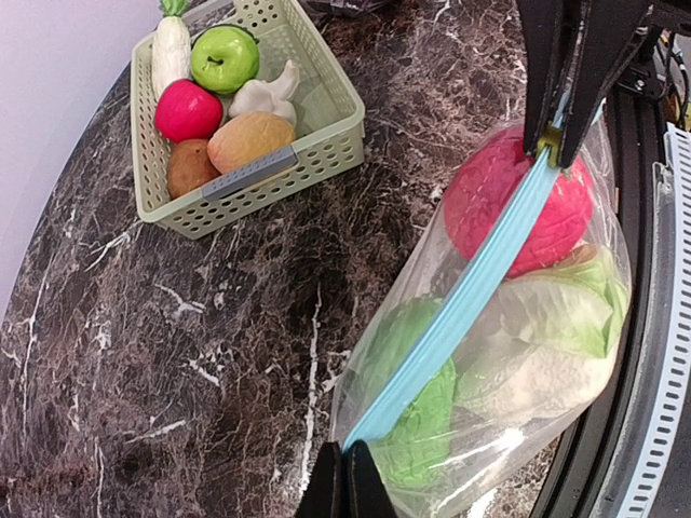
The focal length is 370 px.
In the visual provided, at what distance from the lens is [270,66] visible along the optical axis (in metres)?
0.41

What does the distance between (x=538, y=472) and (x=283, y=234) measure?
31.2 centimetres

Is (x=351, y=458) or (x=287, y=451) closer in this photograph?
(x=351, y=458)

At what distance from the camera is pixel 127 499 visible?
0.30 metres

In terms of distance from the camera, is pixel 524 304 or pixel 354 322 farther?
pixel 354 322

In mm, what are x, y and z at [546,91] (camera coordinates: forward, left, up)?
(96, -67, 54)

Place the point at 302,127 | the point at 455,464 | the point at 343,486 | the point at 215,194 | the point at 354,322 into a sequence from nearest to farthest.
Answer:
the point at 343,486
the point at 455,464
the point at 215,194
the point at 354,322
the point at 302,127

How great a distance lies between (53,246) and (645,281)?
701mm

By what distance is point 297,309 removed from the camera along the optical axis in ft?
1.05

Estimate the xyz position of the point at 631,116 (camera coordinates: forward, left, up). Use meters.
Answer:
(0.306, -0.336, 0.165)

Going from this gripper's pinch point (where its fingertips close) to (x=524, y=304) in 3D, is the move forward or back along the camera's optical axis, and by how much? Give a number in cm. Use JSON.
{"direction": "forward", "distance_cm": 3.8}

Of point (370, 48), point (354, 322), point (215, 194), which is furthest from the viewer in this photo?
point (370, 48)

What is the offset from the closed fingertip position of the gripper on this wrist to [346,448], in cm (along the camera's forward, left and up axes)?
(-0.5, 0.0, 0.6)

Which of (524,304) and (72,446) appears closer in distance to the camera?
(524,304)

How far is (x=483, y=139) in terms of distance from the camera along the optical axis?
333 millimetres

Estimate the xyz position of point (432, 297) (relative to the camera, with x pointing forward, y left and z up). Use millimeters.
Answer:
(146, -39, -15)

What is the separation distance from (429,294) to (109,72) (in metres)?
0.65

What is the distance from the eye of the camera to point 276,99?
0.35 meters

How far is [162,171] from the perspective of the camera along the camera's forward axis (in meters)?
0.35

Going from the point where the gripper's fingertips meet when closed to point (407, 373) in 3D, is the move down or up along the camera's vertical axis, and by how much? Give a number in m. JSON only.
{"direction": "up", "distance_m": 0.024}

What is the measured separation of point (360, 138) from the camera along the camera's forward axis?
306mm

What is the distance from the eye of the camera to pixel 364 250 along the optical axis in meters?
0.33

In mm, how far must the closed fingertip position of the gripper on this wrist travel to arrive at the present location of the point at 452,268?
87

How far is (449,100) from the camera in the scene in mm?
354

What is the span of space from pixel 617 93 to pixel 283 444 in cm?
51.6

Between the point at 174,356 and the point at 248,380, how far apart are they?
0.277ft

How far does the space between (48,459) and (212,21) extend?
1.985ft
